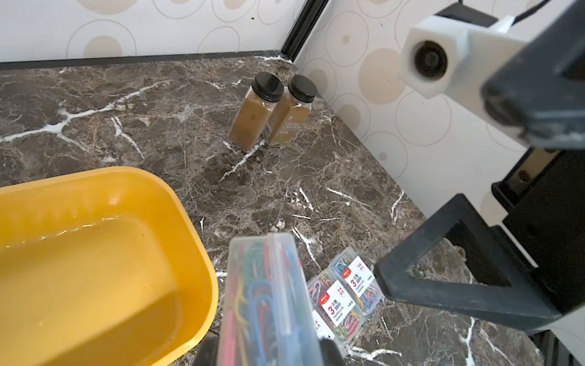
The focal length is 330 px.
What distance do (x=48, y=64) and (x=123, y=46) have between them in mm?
120

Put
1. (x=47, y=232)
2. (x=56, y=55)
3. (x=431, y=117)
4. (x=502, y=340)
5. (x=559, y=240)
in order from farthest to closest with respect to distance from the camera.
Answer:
1. (x=431, y=117)
2. (x=502, y=340)
3. (x=56, y=55)
4. (x=47, y=232)
5. (x=559, y=240)

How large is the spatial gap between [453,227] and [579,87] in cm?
11.1

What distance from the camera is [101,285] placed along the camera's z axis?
0.284 meters

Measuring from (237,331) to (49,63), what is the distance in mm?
477

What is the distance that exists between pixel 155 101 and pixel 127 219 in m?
0.191

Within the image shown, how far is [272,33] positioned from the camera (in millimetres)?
718

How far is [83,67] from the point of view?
0.414m

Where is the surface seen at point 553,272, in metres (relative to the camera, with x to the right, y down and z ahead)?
(0.119, 0.038, 0.162)

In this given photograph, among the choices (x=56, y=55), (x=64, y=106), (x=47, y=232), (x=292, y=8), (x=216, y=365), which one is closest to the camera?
(x=216, y=365)

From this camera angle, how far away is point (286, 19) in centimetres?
70.8

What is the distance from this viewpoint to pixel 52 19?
1.282 feet

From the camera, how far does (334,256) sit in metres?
0.459

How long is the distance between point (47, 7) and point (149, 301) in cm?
36.4

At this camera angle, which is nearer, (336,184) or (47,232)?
(47,232)

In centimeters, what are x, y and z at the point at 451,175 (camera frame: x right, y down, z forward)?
(30.2, -1.5, 65.4)

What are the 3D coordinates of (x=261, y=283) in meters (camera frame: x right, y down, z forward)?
(-0.010, 0.028, 0.099)

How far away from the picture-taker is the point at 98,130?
374 millimetres

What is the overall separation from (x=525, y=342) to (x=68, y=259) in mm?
671

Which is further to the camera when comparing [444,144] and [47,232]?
[444,144]

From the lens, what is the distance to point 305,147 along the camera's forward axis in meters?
0.569

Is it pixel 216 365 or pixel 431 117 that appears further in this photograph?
pixel 431 117

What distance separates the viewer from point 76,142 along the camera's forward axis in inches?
13.82
